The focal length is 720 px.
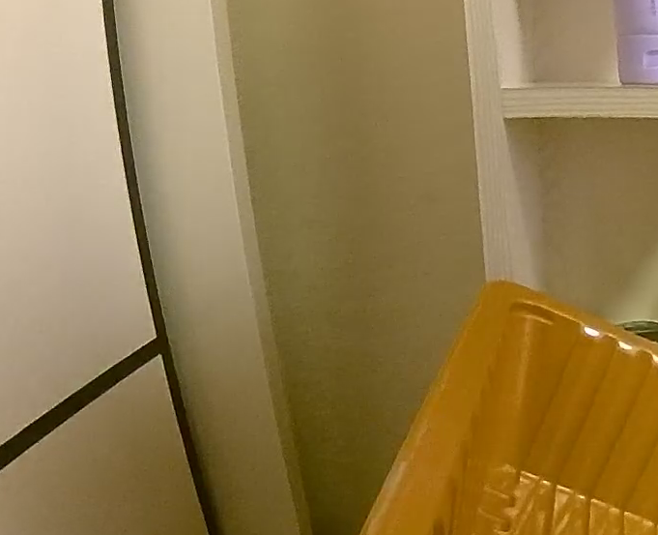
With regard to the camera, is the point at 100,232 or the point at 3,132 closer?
the point at 3,132

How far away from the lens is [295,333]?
0.473 meters

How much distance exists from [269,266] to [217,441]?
12.0cm

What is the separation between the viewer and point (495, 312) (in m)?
0.260

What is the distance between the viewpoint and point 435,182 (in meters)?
0.413

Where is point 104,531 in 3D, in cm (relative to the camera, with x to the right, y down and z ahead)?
(-13.2, 14.4, 37.8)

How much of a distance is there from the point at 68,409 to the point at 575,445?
256mm

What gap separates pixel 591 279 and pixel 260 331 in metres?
0.197

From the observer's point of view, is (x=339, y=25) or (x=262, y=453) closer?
(x=339, y=25)

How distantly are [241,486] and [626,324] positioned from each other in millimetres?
274

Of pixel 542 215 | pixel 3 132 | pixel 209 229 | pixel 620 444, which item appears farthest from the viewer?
pixel 209 229

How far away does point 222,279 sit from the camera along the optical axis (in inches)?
16.97

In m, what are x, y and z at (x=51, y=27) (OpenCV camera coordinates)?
(-0.151, -0.132, 0.355)

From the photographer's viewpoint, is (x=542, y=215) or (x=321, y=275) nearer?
(x=542, y=215)

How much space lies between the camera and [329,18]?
40.1 centimetres

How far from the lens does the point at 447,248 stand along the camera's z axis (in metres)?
0.424

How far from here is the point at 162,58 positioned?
0.404 m

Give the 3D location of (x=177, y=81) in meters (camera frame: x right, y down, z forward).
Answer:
(-0.089, -0.109, 0.405)

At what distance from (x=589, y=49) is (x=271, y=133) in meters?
0.190

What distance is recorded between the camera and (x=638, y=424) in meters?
0.264

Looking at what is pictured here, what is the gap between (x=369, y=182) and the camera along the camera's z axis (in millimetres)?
426

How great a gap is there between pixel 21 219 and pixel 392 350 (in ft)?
0.793

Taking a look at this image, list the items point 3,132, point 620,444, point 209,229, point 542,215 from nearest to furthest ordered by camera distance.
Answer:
1. point 620,444
2. point 3,132
3. point 542,215
4. point 209,229
